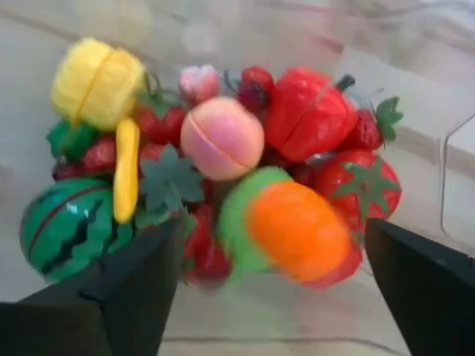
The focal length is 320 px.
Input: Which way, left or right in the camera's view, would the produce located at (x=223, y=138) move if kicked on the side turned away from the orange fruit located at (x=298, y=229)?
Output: right
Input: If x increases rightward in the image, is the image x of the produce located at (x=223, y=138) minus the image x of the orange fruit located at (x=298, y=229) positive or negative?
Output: negative
